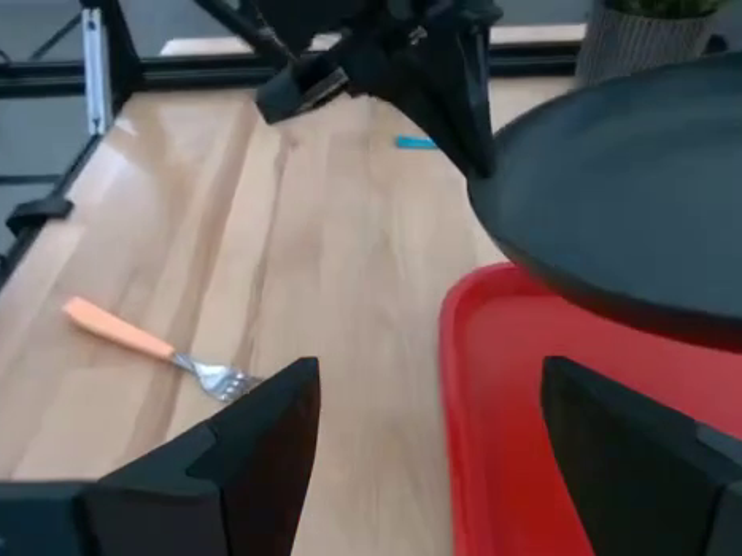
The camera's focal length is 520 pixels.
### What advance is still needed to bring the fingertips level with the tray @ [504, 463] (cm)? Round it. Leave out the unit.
16

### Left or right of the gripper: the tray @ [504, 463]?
right

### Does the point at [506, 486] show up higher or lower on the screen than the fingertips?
lower

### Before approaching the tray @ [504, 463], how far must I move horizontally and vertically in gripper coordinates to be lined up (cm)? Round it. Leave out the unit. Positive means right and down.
7, 15

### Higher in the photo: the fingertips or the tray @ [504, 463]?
the fingertips

